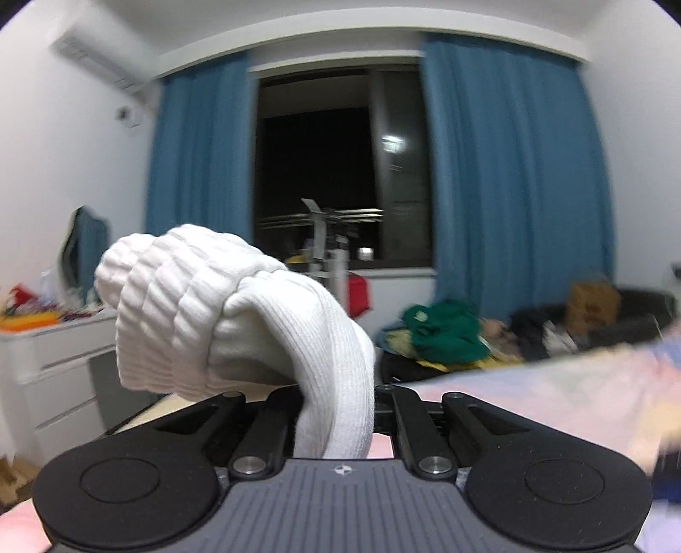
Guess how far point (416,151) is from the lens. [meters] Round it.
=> 1.98
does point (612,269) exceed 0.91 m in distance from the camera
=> Yes.
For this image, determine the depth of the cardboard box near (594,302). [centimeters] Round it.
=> 148
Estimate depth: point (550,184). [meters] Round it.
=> 1.72
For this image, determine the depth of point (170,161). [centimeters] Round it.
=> 199
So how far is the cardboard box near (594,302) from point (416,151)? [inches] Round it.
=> 60
